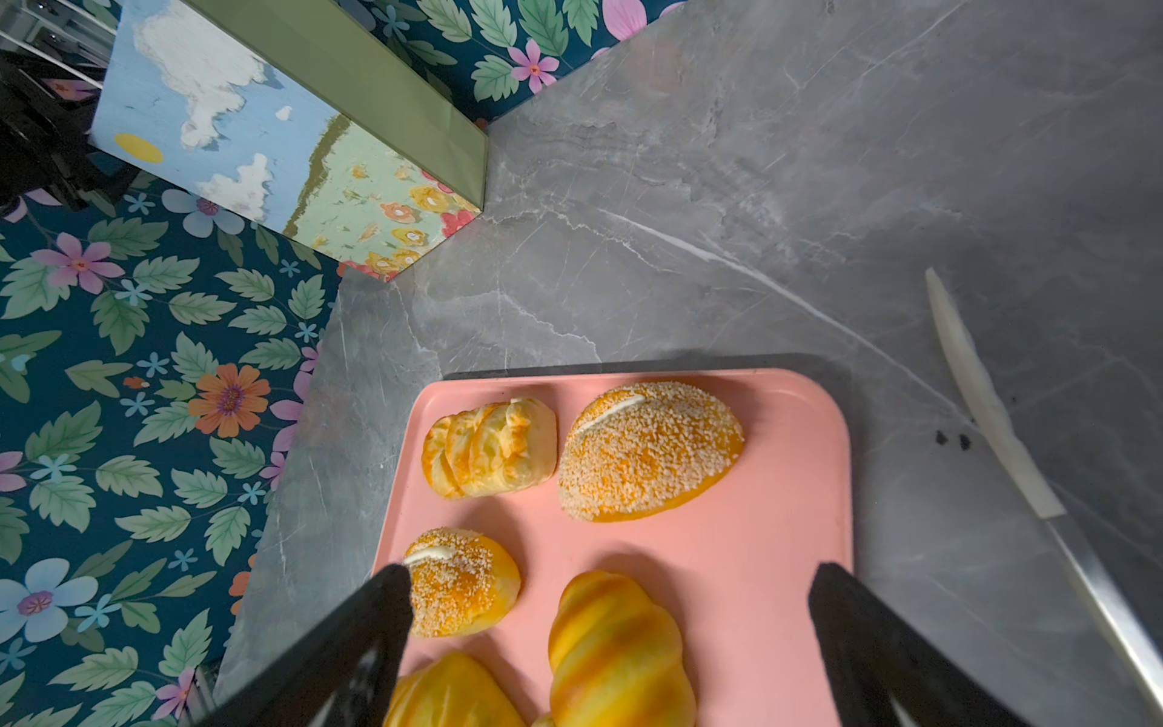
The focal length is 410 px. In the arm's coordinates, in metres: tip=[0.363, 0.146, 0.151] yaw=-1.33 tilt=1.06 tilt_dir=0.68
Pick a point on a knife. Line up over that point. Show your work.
Knife: at (1092, 581)
Where the gripper would land: (779, 570)
Error right in the image ≈ 0.101 m
Error up in the image ≈ -0.003 m
Image right, in the arm's axes = (cos(yaw), sin(yaw)) = (cos(-1.33), sin(-1.33)) = (0.238, -0.971)
Image up, in the arm's axes = (-sin(yaw), cos(yaw)) = (0.971, 0.238)
Move = error right × image right + error up × image up = 0.101 × (0.238, -0.971) + (-0.003) × (0.971, 0.238) = (0.021, -0.099) m
Target = tip + move = (0.363, 0.146) + (0.021, -0.099) = (0.384, 0.047) m
Length of the move = √(0.021² + (-0.099)²) = 0.101 m
Lined up to begin with (within 0.02 m)? 0.101 ≥ 0.02, so no
